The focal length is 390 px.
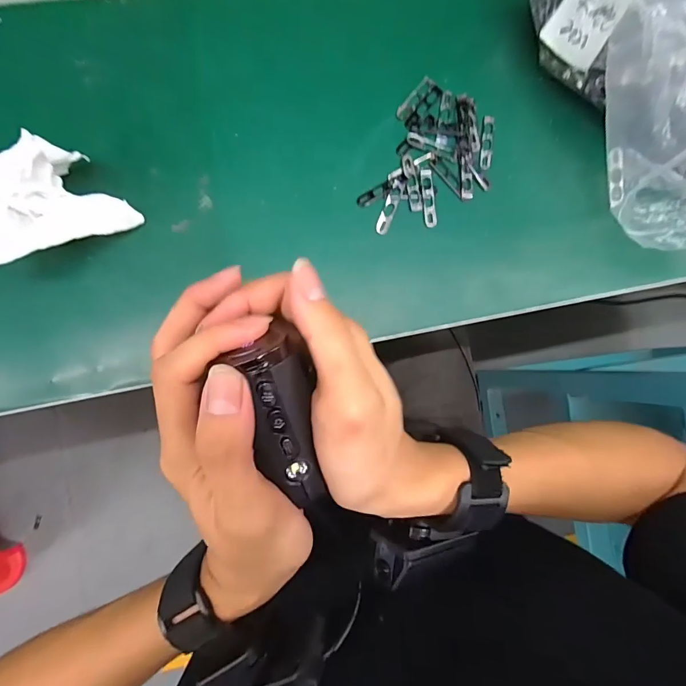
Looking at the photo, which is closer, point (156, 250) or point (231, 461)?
point (231, 461)

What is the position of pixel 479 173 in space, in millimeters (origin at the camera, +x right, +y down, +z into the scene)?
(111, -138, 315)

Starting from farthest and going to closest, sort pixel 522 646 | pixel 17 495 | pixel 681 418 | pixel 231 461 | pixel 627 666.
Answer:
1. pixel 17 495
2. pixel 681 418
3. pixel 522 646
4. pixel 627 666
5. pixel 231 461

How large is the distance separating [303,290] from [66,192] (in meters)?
0.22

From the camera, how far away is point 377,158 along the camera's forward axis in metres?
0.31

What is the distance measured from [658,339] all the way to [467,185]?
1.43 m

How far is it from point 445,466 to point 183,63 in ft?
1.14

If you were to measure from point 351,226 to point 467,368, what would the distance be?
0.27 m

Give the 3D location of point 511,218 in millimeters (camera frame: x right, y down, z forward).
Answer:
(137, -101, 315)

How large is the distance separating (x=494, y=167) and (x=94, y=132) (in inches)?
12.31

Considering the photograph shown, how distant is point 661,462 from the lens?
0.25 metres

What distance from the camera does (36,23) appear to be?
294 millimetres

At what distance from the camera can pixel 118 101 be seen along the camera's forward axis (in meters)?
0.30

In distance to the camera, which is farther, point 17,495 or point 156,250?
point 17,495

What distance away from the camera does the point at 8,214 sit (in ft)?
0.85

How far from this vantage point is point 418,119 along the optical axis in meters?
0.31

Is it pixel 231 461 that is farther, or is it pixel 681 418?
pixel 681 418

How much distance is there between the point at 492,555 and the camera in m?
0.26

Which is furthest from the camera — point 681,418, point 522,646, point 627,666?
point 681,418

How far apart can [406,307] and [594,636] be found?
22.8 cm

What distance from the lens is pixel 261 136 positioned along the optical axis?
29.8 centimetres

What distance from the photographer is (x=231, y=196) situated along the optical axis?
0.972 ft

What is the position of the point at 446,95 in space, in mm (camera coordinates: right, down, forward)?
(85, -203, 316)
